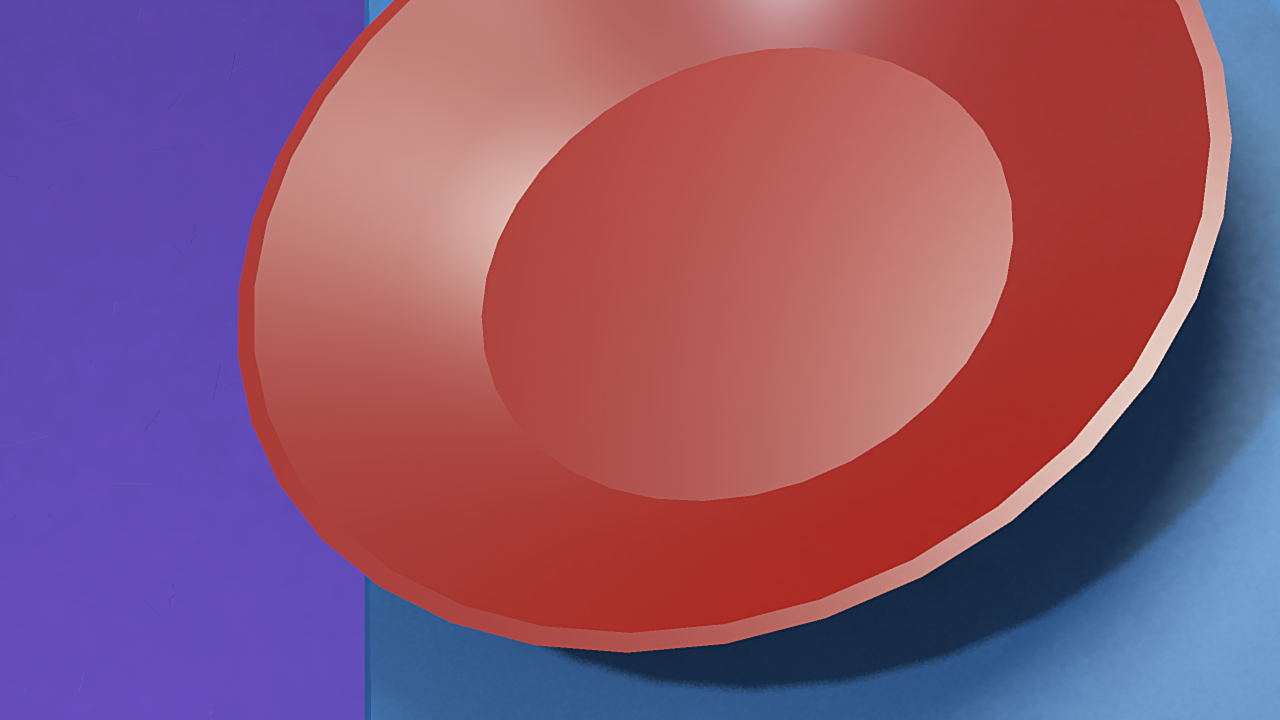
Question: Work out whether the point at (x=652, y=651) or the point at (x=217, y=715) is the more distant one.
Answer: point at (x=217, y=715)

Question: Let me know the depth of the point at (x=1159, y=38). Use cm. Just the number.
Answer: 32.6

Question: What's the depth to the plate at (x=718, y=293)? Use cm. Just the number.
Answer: 34.9

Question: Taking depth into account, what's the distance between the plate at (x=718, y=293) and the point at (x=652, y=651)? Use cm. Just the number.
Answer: 6.3

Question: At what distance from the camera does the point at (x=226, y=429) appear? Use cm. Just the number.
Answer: 146.0

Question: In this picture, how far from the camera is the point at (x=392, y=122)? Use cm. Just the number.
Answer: 37.6

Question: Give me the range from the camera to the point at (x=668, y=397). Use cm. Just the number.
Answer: 34.1

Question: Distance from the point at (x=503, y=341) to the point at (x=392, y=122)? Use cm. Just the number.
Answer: 4.8

